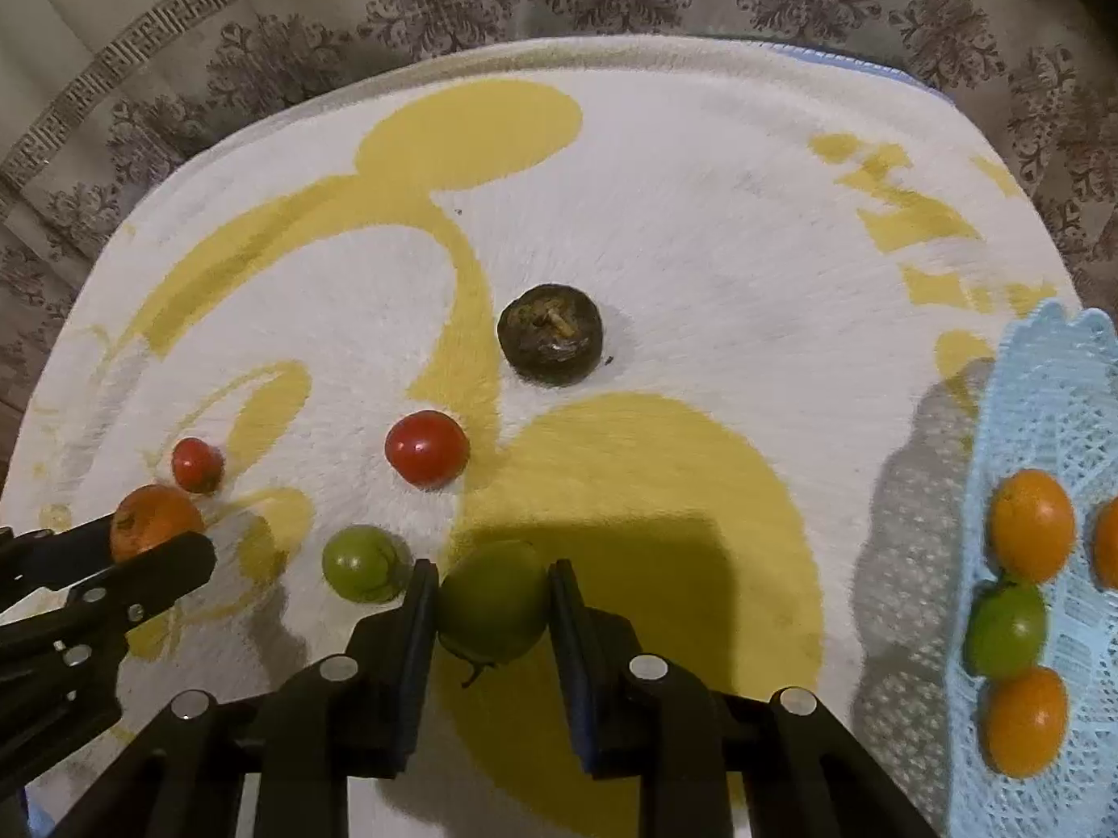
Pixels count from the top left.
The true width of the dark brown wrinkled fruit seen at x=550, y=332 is 3.9 centimetres.
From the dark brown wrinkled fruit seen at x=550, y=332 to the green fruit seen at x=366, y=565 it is 10.1 centimetres.
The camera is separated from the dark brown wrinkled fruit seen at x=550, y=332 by 16.9 centimetres.
